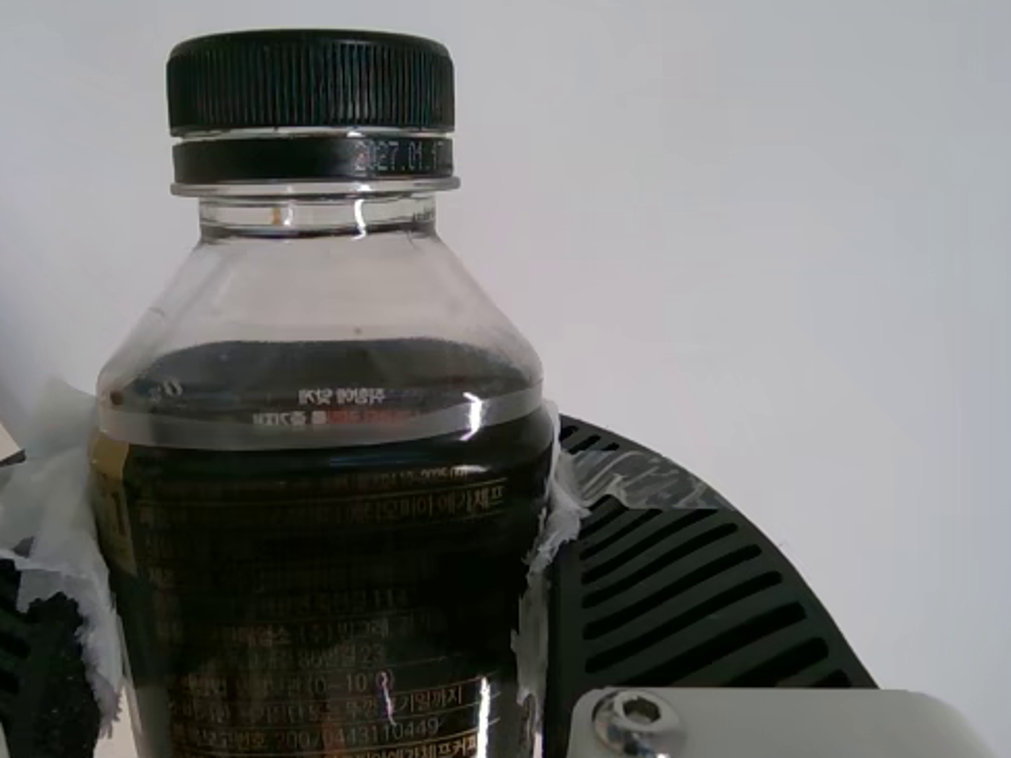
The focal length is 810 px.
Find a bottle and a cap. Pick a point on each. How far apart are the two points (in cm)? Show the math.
Bottle: pixel (324, 439), depth ≈ 8.8 cm
Cap: pixel (343, 102), depth ≈ 9.3 cm
Difference across the image ≈ 3.9 cm
Depth difference = 9.3 - 8.8 = 0.5 cm
Straight-line distance = √(difference across the image² + depth difference²) = √(3.9² + 0.5²) = 3.9 cm
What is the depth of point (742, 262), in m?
0.559
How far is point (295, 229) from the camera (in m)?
0.100
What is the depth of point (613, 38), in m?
0.464
